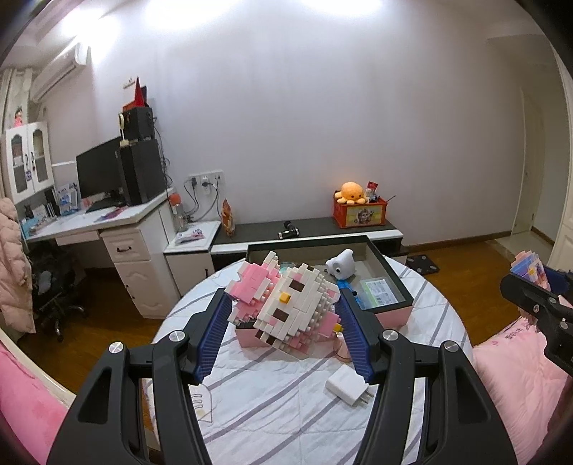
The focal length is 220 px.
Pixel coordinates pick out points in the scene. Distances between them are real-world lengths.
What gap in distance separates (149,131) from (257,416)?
1480 mm

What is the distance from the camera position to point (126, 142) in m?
0.948

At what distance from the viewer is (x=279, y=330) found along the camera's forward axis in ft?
0.278

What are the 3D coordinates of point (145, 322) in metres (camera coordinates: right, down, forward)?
(-0.932, 0.595, 1.223)

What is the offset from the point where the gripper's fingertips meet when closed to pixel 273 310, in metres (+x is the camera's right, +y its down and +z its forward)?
(-0.003, -0.003, -0.041)

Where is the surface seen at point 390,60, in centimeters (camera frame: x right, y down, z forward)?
(78.9, -126.4, 106.2)

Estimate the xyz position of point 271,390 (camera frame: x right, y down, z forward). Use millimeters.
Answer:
(-13, 209, 244)

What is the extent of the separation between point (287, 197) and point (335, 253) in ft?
3.395

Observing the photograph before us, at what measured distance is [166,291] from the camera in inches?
46.38

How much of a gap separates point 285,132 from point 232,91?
449 mm

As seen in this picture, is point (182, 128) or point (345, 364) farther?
point (182, 128)

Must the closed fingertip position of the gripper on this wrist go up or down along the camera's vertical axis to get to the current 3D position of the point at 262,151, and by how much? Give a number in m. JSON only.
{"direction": "up", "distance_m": 0.580}

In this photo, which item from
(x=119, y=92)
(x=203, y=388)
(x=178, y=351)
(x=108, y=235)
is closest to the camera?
(x=178, y=351)

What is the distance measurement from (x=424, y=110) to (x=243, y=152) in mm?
1422

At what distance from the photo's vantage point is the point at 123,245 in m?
0.983

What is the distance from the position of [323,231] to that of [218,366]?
1164 mm

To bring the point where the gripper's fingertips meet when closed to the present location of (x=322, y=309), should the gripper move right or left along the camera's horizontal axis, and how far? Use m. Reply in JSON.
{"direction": "right", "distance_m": 0.018}

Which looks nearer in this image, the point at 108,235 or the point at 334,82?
the point at 108,235

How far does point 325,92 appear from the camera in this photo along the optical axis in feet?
3.923

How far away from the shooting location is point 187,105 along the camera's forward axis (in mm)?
1171

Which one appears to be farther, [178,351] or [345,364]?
[345,364]

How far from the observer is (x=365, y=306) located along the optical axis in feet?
1.147

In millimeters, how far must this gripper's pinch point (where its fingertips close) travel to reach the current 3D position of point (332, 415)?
212

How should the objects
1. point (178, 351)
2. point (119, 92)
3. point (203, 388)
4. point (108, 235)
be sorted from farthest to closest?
point (119, 92) > point (108, 235) > point (203, 388) > point (178, 351)

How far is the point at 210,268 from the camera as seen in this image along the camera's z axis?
1259 mm

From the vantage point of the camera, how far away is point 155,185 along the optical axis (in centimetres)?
120.2

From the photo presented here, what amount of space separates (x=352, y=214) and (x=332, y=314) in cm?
133.3
